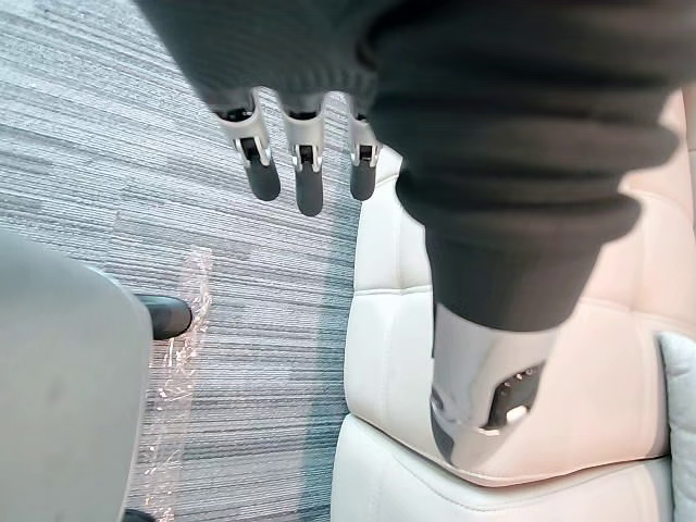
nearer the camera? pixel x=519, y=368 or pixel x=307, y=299 It's pixel x=519, y=368.
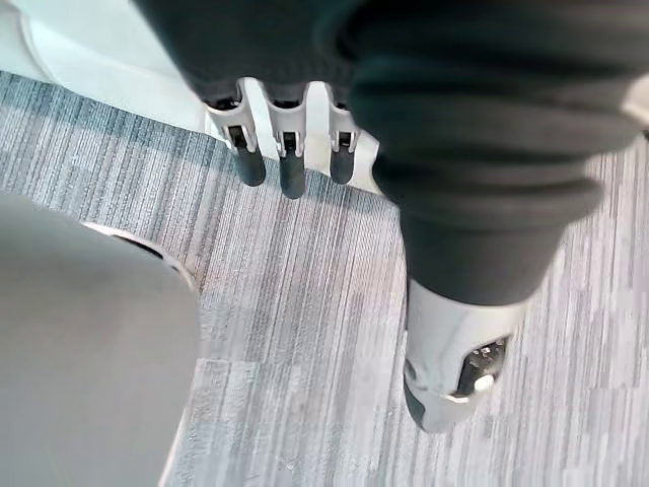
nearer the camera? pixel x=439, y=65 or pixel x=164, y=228 It's pixel x=439, y=65.
